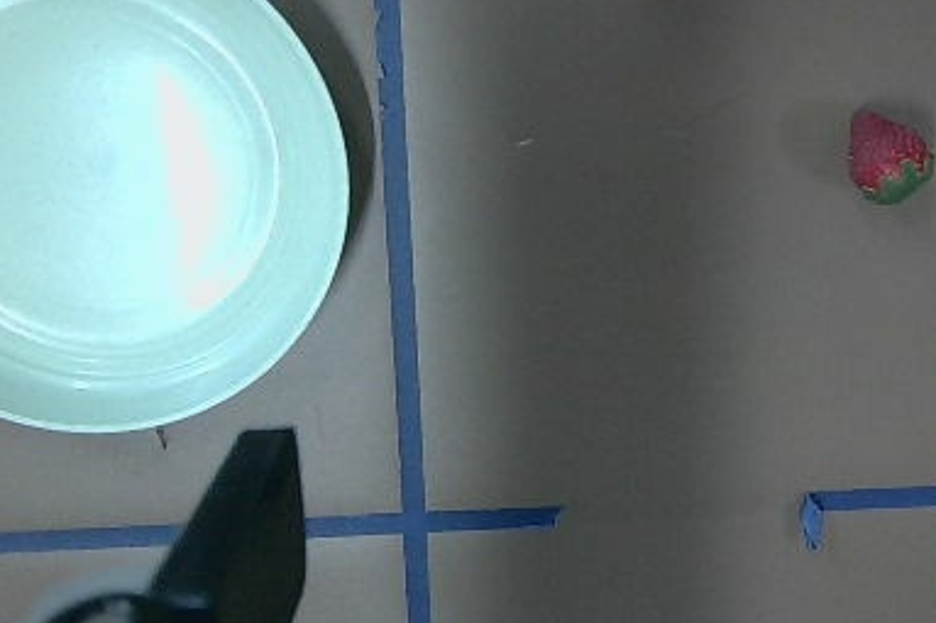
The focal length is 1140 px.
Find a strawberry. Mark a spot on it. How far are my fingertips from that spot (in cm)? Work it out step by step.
Where the fingertips would meet: at (641, 454), depth ~ 15.9 cm
Strawberry: at (890, 155), depth ~ 42.6 cm
Ahead = object depth - fingertip depth = 42.6 - 15.9 = 26.7 cm
Right of the fingertips ~ 11.2 cm
Down from the fingertips ~ -4.7 cm
Distance = sqrt(ahead**2 + right**2 + down**2) = sqrt(26.7**2 + 11.2**2 + (-4.7)**2) = 29.3 cm
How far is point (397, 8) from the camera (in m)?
0.433
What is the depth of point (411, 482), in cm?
48.1
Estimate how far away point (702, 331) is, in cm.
47.1
